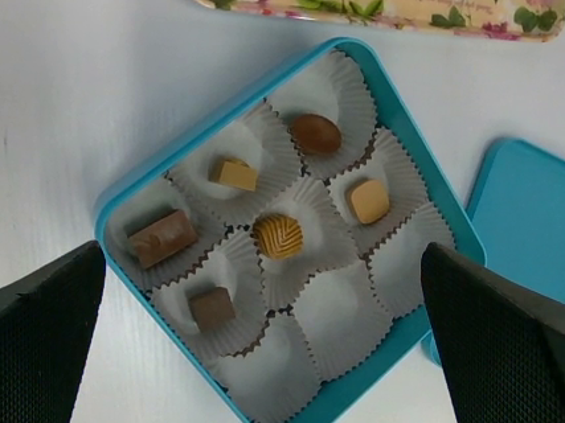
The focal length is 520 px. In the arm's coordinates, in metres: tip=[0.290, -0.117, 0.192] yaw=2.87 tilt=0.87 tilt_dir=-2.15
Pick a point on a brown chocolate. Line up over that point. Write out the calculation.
Brown chocolate: pixel (162, 239)
Spot straight below the gripper: (167, 208)
Gap right in the image: about -0.005 m
Gap up in the image: about -0.017 m
Image right, in the arm's axes = (cos(yaw), sin(yaw)) = (cos(2.87), sin(2.87)) = (-0.963, 0.268)
Image up, in the arm's axes = (-sin(yaw), cos(yaw)) = (-0.268, -0.963)
Move = gap right * image right + gap up * image up = -0.005 * (-0.963, 0.268) + (-0.017) * (-0.268, -0.963) = (0.009, 0.015) m
Target = tip + move = (0.290, -0.117) + (0.009, 0.015) = (0.299, -0.102) m
Distance to move = sqrt(0.009^2 + 0.015^2) = 0.017 m
Lined up to begin with (within 0.02 m)? 0.017 < 0.02, so yes
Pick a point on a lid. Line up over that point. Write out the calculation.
Lid: pixel (559, 230)
Spot straight below the gripper: (167, 208)
Gap right in the image: about 0.324 m
Gap up in the image: about -0.029 m
Image right, in the arm's axes = (cos(yaw), sin(yaw)) = (cos(2.87), sin(2.87)) = (-0.963, 0.268)
Image up, in the arm's axes = (-sin(yaw), cos(yaw)) = (-0.268, -0.963)
Move = gap right * image right + gap up * image up = 0.324 * (-0.963, 0.268) + (-0.029) * (-0.268, -0.963) = (-0.304, 0.115) m
Target = tip + move = (0.290, -0.117) + (-0.304, 0.115) = (-0.014, -0.002) m
Distance to move = sqrt((-0.304)^2 + 0.115^2) = 0.325 m
Lined up to begin with (within 0.02 m)? 0.325 >= 0.02, so no
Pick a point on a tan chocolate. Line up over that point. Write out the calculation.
Tan chocolate: pixel (368, 197)
Spot straight below the gripper: (167, 208)
Gap right in the image: about 0.133 m
Gap up in the image: about 0.004 m
Image right, in the arm's axes = (cos(yaw), sin(yaw)) = (cos(2.87), sin(2.87)) = (-0.963, 0.268)
Image up, in the arm's axes = (-sin(yaw), cos(yaw)) = (-0.268, -0.963)
Move = gap right * image right + gap up * image up = 0.133 * (-0.963, 0.268) + 0.004 * (-0.268, -0.963) = (-0.129, 0.032) m
Target = tip + move = (0.290, -0.117) + (-0.129, 0.032) = (0.161, -0.085) m
Distance to move = sqrt((-0.129)^2 + 0.032^2) = 0.133 m
Lined up to begin with (within 0.02 m)? 0.133 >= 0.02, so no
